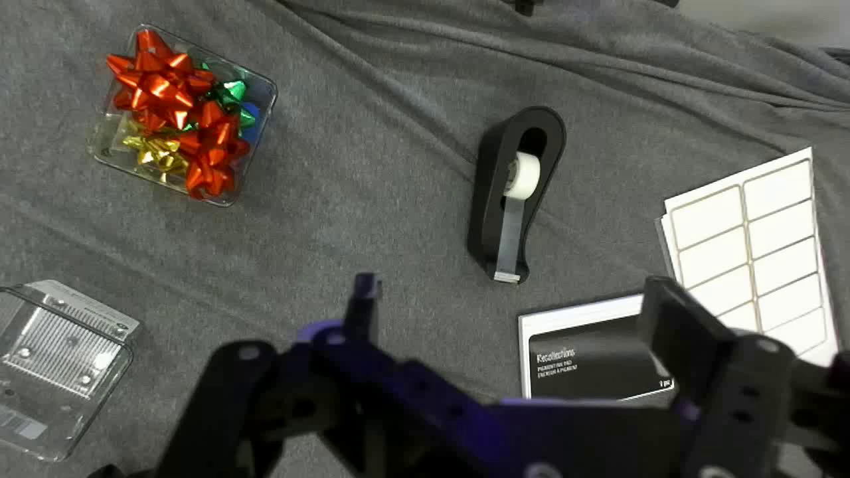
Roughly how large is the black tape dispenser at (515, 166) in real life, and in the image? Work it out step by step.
Physical size ≈ 16.5 cm
Endpoints: (486, 273), (533, 106)
Size in the image = √((533 - 486)² + (273 - 106)²) = 173 px
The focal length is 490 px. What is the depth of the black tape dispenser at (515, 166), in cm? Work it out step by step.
Distance from the camera = focal length · physical size / size in the image = 490 · 16.5 / 173 = 46.7 cm
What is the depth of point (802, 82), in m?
0.593
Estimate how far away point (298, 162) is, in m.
0.452
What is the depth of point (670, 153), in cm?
56.0
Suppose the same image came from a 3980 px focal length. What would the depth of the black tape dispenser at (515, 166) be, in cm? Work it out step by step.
Distance from the camera = focal length · physical size / size in the image = 3980 · 16.5 / 173 = 379.6 cm
